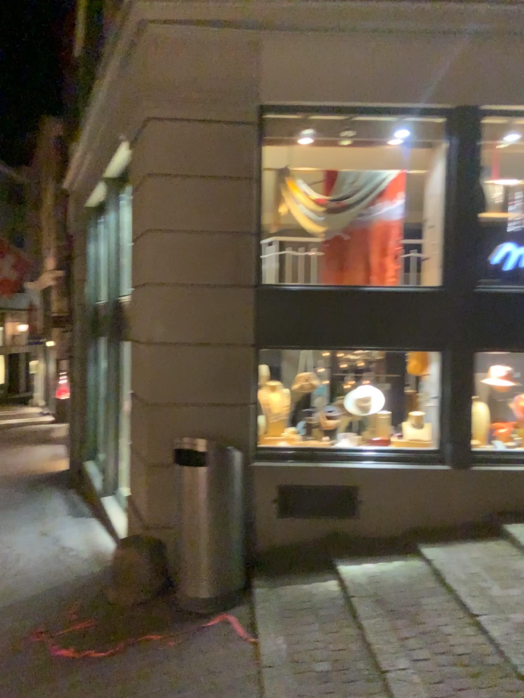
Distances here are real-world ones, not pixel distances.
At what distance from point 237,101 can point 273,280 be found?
1404 mm

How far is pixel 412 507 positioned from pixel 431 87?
3.31 metres

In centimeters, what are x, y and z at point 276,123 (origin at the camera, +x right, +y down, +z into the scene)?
(12, -174, 461)

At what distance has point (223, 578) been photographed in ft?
13.2

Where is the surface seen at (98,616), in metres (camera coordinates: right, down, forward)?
(-1.11, 1.88, 3.97)

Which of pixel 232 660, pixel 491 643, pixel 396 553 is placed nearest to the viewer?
pixel 491 643

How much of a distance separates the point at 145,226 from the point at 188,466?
6.09 feet

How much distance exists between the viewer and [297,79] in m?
4.52

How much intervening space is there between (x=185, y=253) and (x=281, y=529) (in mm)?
2295

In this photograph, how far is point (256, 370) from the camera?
4703mm

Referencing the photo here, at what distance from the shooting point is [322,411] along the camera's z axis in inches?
194

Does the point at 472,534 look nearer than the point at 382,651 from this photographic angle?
No

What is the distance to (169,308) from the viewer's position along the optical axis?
4480 mm

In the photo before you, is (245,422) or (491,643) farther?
(245,422)

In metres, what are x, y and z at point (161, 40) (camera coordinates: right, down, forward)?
(-0.76, -2.30, 4.43)

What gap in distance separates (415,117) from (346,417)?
8.18 feet

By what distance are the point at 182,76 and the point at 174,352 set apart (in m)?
2.11

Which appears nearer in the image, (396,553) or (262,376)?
(396,553)

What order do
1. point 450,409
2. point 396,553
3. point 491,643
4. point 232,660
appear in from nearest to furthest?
point 491,643 → point 232,660 → point 396,553 → point 450,409

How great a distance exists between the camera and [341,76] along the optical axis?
4.52 metres

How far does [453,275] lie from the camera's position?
182 inches

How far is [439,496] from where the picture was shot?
4.61 meters

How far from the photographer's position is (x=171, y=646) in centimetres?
346
